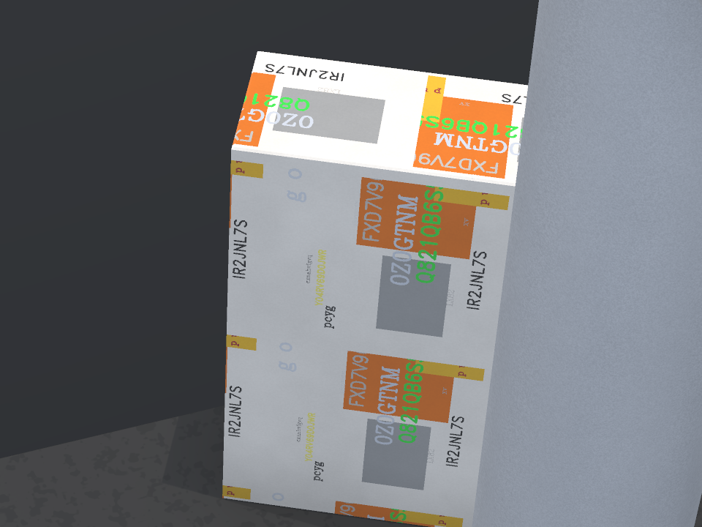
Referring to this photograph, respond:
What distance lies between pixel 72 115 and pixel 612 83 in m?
0.79

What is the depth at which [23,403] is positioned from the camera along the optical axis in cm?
142.2

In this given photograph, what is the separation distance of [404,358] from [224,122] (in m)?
0.49

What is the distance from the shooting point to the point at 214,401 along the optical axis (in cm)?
148.9

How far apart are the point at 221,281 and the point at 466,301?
23.43 inches

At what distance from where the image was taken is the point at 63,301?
4.504ft

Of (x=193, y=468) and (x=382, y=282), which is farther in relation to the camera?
(x=193, y=468)

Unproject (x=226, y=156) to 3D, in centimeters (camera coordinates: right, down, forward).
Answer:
(-7.7, -6.6, 133.9)

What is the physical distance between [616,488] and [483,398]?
0.864 feet

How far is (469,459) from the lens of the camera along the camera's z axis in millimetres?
892

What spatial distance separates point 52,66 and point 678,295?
2.441 feet

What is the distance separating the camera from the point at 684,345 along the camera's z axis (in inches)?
22.43

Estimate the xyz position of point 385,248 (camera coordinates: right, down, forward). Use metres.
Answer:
(0.013, -0.006, 0.818)

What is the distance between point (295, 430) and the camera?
2.932 ft

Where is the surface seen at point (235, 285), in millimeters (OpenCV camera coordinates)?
(-45, 9, 842)

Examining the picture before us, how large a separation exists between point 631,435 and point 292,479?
0.34m

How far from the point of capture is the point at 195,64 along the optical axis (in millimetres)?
1281

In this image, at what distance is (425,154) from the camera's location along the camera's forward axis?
0.80 m

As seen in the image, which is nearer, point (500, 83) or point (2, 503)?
point (500, 83)

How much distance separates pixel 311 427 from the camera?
0.89 meters

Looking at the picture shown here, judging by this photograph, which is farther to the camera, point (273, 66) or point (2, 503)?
point (2, 503)
